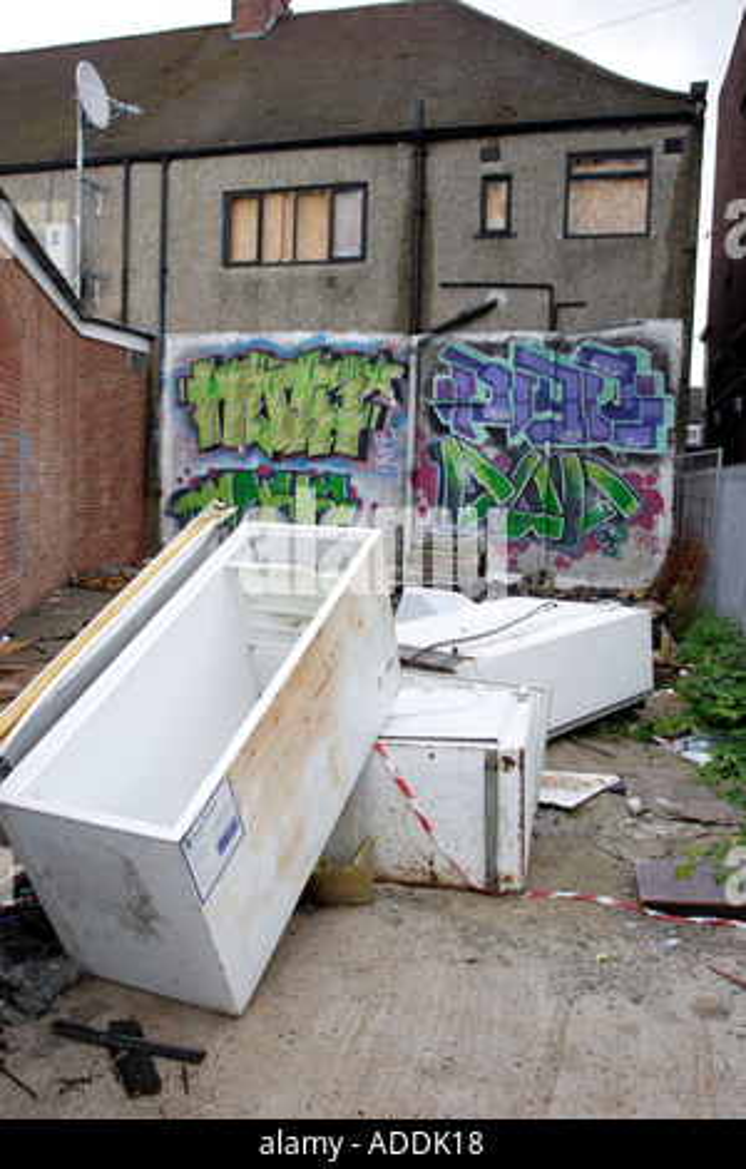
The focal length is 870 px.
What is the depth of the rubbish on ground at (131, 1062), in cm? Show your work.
Opposite edges: (117, 1020), (145, 1097)
Physical size ≈ 25.1 cm
Apparent size = √((145 - 117)² + (1097 - 1020)²) = 82 px
Depth = focal length · physical size / apparent size = 870 · 25.1 / 82 = 266.3 cm
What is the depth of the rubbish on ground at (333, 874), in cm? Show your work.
Opposite edges: (367, 837), (367, 905)
Physical size ≈ 28.8 cm
Apparent size = 905 - 837 = 68 px
Depth = focal length · physical size / apparent size = 870 · 28.8 / 68 = 368.5 cm
